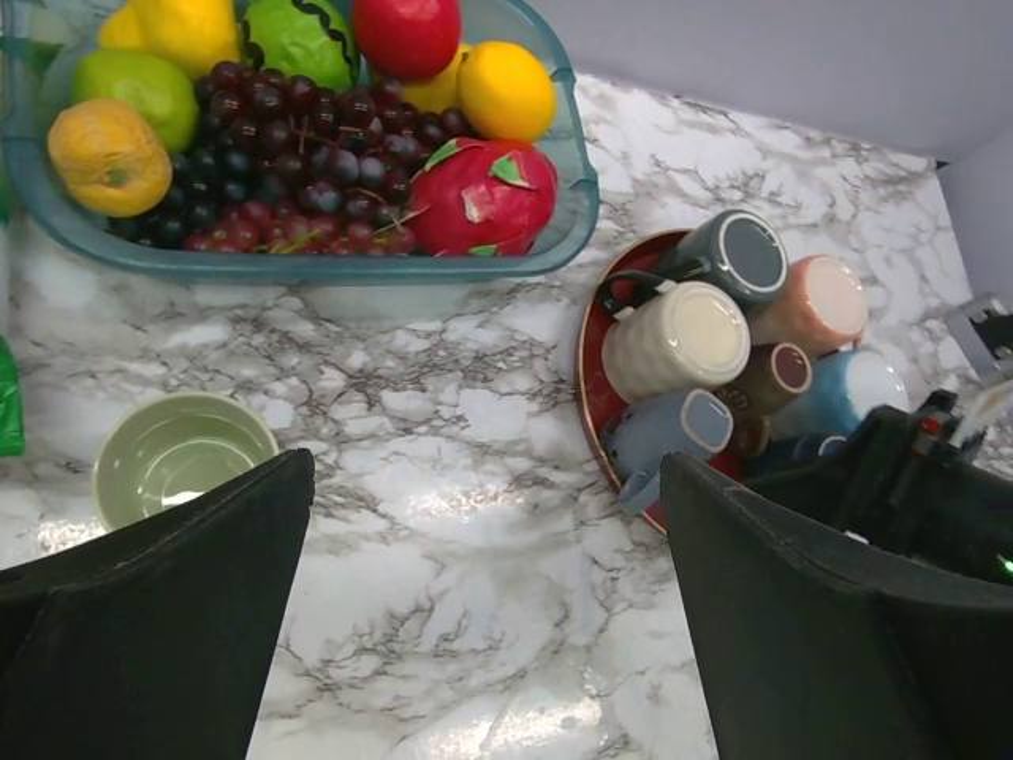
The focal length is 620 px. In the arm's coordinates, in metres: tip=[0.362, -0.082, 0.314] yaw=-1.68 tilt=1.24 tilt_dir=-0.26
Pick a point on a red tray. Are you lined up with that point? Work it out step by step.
Red tray: at (599, 404)
Spot straight below the gripper: (327, 551)
Error right in the picture: about 0.204 m
Error up in the picture: about 0.122 m
Picture right, in the arm's axes = (cos(yaw), sin(yaw)) = (cos(-1.68), sin(-1.68)) = (-0.109, -0.994)
Picture up, in the arm's axes = (-sin(yaw), cos(yaw)) = (0.994, -0.109)
Move = error right * picture right + error up * picture up = 0.204 * (-0.109, -0.994) + 0.122 * (0.994, -0.109) = (0.099, -0.216) m
New position = tip + move = (0.362, -0.082) + (0.099, -0.216) = (0.461, -0.298) m
Length of the move = sqrt(0.099^2 + (-0.216)^2) = 0.238 m
Lined up (within 0.02 m)? 0.238 >= 0.02, so no
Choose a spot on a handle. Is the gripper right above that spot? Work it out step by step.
Handle: at (659, 284)
Spot straight below the gripper: (327, 551)
Error right in the picture: about 0.218 m
Error up in the picture: about 0.198 m
Picture right, in the arm's axes = (cos(yaw), sin(yaw)) = (cos(-1.68), sin(-1.68)) = (-0.109, -0.994)
Picture up, in the arm's axes = (-sin(yaw), cos(yaw)) = (0.994, -0.109)
Move = error right * picture right + error up * picture up = 0.218 * (-0.109, -0.994) + 0.198 * (0.994, -0.109) = (0.173, -0.238) m
New position = tip + move = (0.362, -0.082) + (0.173, -0.238) = (0.535, -0.320) m
Length of the move = sqrt(0.173^2 + (-0.238)^2) = 0.294 m
Lined up (within 0.02 m)? 0.294 >= 0.02, so no
